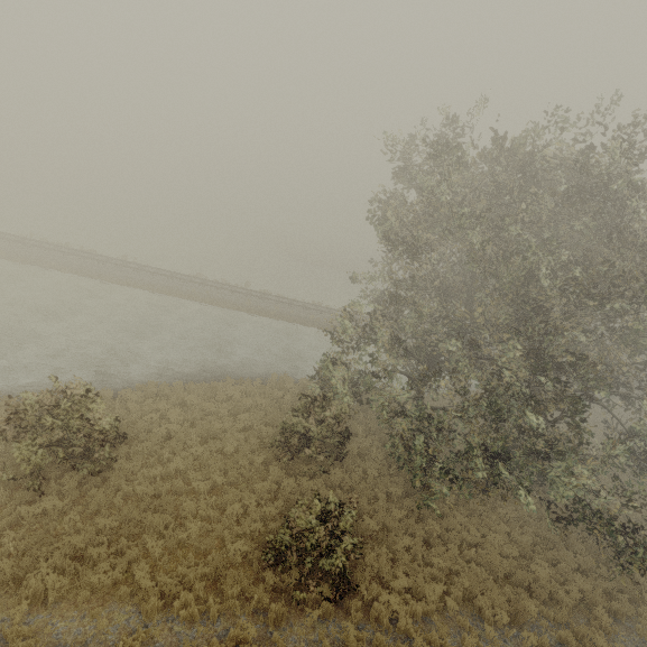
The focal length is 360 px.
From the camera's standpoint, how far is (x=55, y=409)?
10.5 m

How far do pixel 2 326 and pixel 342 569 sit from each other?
70.6 feet

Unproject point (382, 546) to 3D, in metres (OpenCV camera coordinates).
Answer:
(2.10, 7.87, 13.00)

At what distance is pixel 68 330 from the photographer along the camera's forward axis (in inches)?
837

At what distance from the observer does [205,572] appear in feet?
34.1

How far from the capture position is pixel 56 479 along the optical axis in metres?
11.9

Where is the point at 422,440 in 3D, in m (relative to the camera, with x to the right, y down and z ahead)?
(3.55, 4.17, 13.07)

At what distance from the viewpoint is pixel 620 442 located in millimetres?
12101

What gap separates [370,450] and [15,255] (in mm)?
31177

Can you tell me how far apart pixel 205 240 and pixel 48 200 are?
24.0 metres

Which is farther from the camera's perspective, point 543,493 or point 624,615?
point 543,493

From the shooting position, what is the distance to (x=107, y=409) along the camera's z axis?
48.9ft

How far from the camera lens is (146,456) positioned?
13439mm

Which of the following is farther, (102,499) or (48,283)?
(48,283)

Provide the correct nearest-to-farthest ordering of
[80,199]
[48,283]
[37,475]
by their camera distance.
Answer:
[37,475]
[48,283]
[80,199]

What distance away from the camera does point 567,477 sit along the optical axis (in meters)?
12.0

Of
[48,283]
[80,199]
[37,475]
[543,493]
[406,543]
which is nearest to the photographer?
[37,475]

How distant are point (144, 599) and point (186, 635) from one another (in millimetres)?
1485

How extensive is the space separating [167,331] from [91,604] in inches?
686

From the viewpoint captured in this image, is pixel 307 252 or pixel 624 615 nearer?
pixel 624 615
